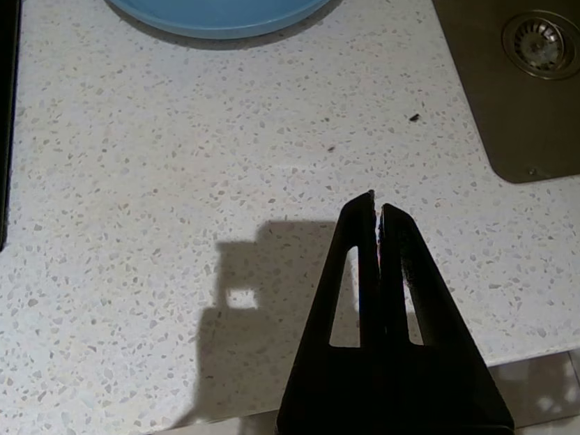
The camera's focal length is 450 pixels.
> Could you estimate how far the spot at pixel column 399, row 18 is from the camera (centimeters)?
32.6 centimeters
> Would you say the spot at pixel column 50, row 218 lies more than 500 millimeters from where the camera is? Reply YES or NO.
NO
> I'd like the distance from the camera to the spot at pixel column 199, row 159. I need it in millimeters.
285 millimeters
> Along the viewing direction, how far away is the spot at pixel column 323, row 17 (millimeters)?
326 millimeters
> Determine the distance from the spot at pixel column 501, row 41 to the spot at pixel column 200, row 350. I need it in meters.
0.598 meters
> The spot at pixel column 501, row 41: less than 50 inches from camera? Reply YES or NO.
YES
